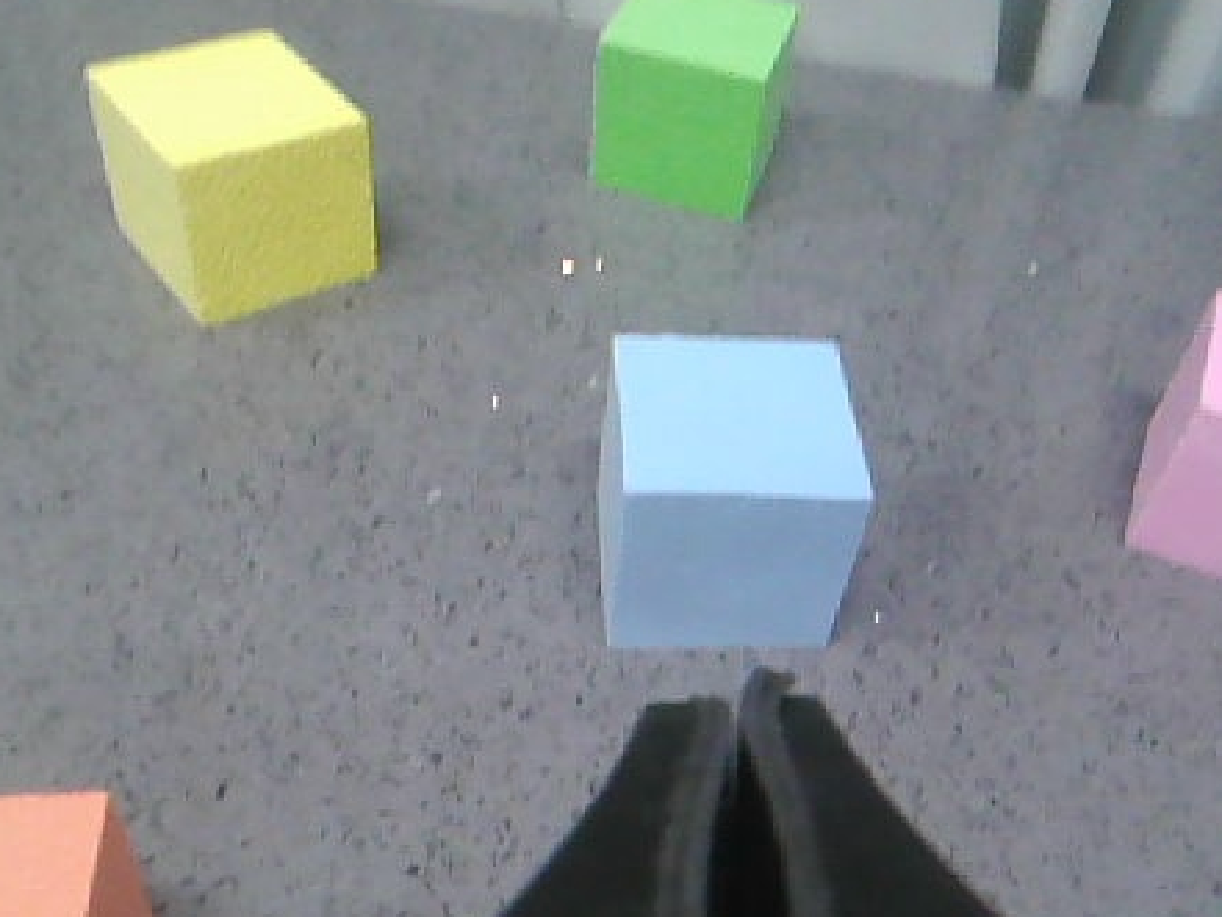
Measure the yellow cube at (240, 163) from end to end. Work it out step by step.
True span: about 8.3 cm
Opposite edges: (211, 41), (275, 305)
Span in pixels = sqrt((275 - 211)^2 + (305 - 41)^2) = 272 px
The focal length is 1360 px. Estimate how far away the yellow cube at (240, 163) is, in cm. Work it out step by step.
Distance from the camera = focal length * true span / span in pixels = 1360 * 8.3 / 272 = 41.5 cm
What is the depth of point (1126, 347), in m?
0.48
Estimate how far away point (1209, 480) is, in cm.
38.3
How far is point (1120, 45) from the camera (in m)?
0.63
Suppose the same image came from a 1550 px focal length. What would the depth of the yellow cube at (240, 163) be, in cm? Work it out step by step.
Distance from the camera = focal length * true span / span in pixels = 1550 * 8.3 / 272 = 47.3 cm
